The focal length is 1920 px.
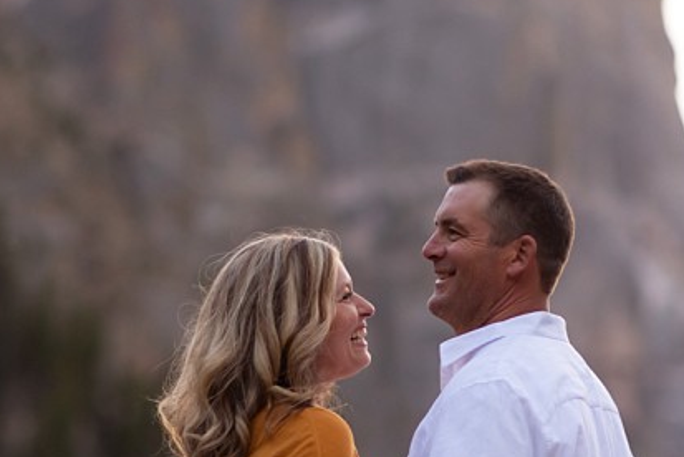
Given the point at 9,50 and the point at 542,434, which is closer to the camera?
the point at 542,434

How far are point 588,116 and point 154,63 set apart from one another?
38.9 ft

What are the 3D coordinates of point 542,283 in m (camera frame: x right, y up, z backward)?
(0.32, -0.09, -3.05)

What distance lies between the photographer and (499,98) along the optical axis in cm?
5172

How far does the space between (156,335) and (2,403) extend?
7081mm

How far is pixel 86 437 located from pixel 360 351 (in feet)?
97.9

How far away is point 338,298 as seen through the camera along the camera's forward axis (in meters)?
2.99

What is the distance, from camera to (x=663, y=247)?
5120 cm

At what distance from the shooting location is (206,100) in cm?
5091

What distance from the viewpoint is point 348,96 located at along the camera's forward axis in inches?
2053

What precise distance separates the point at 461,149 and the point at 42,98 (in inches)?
499

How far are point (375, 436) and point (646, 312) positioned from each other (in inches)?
434

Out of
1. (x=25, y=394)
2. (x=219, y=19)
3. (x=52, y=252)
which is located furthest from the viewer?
(x=219, y=19)

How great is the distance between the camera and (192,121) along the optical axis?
49.4 meters

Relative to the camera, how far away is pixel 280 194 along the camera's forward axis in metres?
46.7

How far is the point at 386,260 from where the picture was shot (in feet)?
157

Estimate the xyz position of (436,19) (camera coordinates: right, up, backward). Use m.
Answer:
(2.58, 5.71, -52.48)

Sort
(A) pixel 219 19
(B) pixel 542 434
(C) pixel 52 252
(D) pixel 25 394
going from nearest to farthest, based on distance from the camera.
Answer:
(B) pixel 542 434, (D) pixel 25 394, (C) pixel 52 252, (A) pixel 219 19

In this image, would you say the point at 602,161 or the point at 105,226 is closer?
the point at 105,226

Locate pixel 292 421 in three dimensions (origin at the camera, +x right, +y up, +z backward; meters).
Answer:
(-0.07, -0.28, -2.83)

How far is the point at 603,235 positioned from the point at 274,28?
10640mm

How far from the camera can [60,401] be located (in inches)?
1264

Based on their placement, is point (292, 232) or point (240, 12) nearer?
point (292, 232)
